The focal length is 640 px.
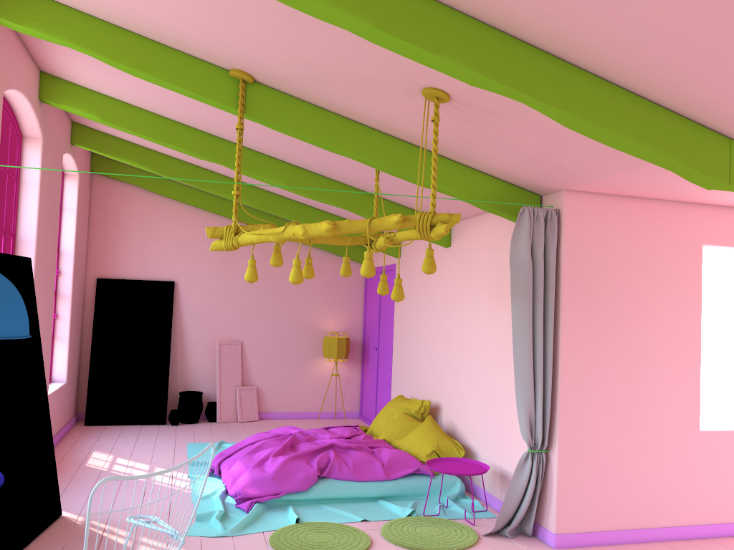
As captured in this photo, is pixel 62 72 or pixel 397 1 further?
pixel 62 72

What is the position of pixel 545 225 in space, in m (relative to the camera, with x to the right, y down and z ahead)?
(1.50, -0.48, 5.33)

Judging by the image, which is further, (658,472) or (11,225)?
(11,225)

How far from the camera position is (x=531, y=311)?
5.23m

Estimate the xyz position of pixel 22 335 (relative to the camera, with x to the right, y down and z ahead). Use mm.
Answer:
(-1421, 220, 2622)

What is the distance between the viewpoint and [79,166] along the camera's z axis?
8.80m

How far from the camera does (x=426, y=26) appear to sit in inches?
124

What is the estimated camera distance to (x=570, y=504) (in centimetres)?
520

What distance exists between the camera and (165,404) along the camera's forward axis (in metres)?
9.71

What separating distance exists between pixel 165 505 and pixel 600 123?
4.90m

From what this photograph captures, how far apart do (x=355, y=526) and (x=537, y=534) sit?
1545 millimetres

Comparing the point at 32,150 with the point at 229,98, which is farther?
the point at 32,150

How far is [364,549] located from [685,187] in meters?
3.78

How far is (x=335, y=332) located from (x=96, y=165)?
15.0 feet

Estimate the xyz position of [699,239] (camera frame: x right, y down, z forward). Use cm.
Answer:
(295, -38, 563)

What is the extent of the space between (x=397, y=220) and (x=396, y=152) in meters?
1.33

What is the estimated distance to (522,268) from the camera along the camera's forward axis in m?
5.26

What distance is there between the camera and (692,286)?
5597 mm

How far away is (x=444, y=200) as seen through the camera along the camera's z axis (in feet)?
21.8

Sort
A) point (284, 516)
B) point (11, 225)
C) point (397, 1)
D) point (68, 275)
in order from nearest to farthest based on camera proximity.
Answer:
point (397, 1) < point (284, 516) < point (11, 225) < point (68, 275)

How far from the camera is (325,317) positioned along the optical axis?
10.8 metres

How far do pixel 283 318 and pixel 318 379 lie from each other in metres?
1.21

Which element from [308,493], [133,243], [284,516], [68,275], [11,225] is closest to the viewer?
[284,516]
